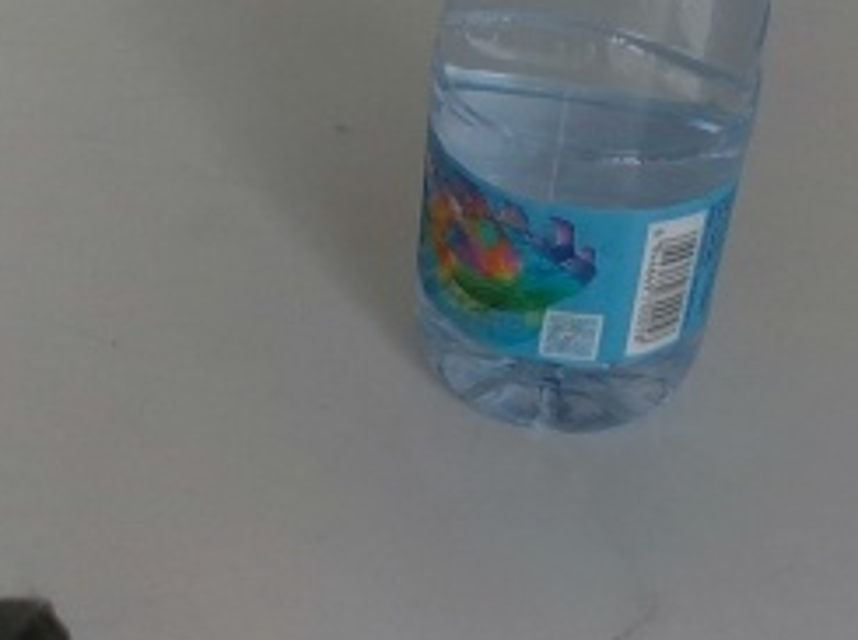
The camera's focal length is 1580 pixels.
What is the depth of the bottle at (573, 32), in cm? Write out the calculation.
Real size ≈ 6.1 cm
Endpoints: (443, 18), (759, 53)
Apparent size = sqrt((759 - 443)^2 + (53 - 18)^2) = 318 px
Distance = focal length * real size / apparent size = 1580 * 6.1 / 318 = 30.3 cm
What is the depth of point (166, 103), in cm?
43.5
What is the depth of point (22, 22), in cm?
46.2
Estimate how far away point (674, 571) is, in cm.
31.2
